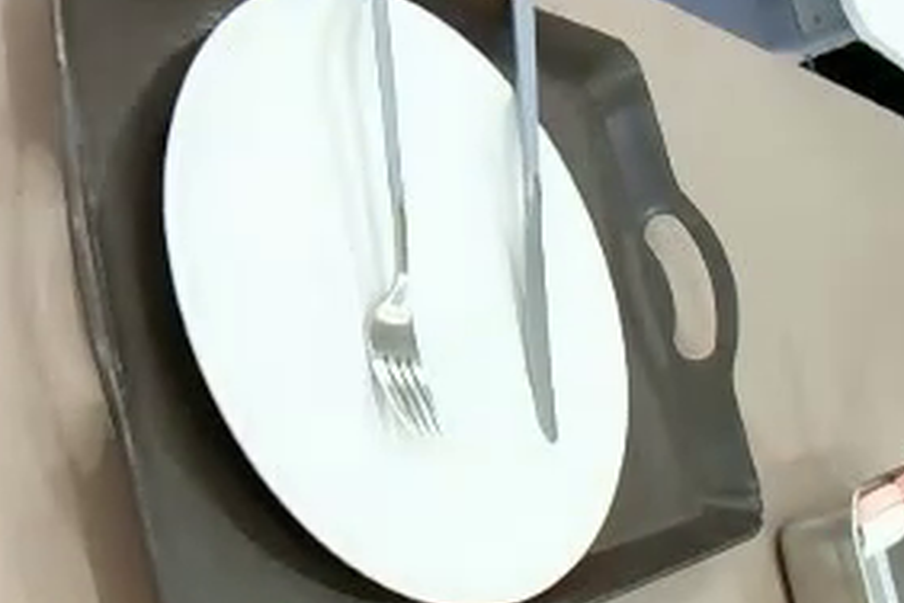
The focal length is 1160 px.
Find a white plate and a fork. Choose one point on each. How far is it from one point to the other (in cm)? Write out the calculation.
White plate: pixel (472, 518), depth ≈ 43.9 cm
Fork: pixel (392, 335), depth ≈ 43.4 cm
Difference in the image plane ≈ 7.6 cm
Depth difference = 43.9 - 43.4 = 0.5 cm
Distance = √(difference in the image plane² + depth difference²) = √(7.6² + 0.5²) = 7.6 cm
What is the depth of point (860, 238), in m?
0.98
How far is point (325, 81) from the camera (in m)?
0.44
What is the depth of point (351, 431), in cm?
40.3
